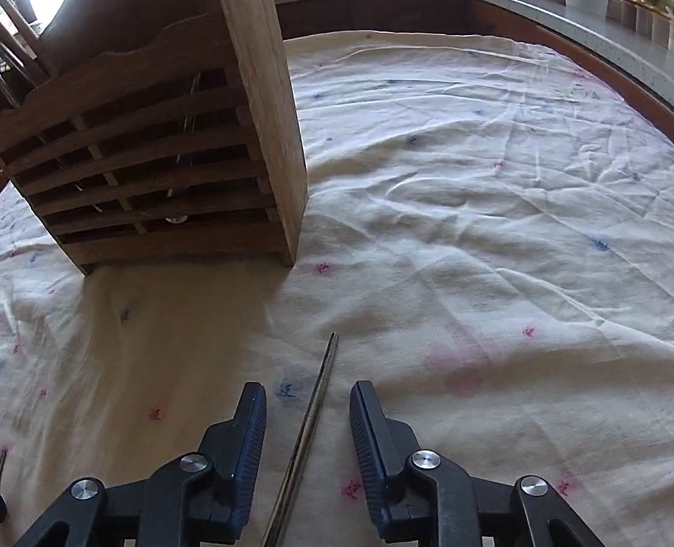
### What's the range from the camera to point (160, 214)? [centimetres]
15.0 cm.

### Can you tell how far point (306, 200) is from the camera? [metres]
0.200 m.

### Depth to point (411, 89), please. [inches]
11.7 in.

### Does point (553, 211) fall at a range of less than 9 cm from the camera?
No.

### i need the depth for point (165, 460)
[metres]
0.112 m.

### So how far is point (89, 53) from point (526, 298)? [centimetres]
20.7 cm.

